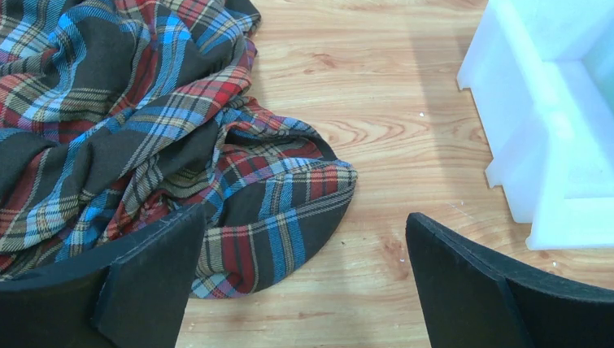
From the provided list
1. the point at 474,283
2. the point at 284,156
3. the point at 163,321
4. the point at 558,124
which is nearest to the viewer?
the point at 474,283

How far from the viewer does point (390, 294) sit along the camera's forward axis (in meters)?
0.21

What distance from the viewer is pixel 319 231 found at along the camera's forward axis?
21.7 cm

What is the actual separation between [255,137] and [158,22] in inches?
4.26

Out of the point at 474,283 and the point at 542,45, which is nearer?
the point at 474,283

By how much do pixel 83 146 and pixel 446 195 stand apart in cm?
22.1

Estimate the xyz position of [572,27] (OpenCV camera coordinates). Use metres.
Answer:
(0.203, -0.112, 0.264)

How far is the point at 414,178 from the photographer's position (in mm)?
247

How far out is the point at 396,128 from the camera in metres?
0.27

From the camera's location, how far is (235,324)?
204 mm

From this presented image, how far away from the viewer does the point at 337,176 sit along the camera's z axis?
0.22m

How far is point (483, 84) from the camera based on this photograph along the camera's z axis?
10.10 inches

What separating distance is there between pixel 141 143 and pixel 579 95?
0.32 meters

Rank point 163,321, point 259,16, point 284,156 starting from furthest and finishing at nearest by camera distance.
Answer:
point 259,16 > point 284,156 > point 163,321

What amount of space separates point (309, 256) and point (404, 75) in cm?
17.7

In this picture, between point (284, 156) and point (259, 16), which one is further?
point (259, 16)

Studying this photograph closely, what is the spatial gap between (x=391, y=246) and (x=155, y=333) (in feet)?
0.51

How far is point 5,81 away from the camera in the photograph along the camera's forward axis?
202 millimetres

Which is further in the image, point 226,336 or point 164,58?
point 164,58

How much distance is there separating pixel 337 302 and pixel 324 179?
0.243 feet

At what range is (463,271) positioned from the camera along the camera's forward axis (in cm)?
9.6

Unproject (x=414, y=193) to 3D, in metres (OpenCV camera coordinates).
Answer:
(0.074, 0.014, 0.241)

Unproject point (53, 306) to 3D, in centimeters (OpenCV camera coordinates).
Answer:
(-4.5, 2.4, 6.2)
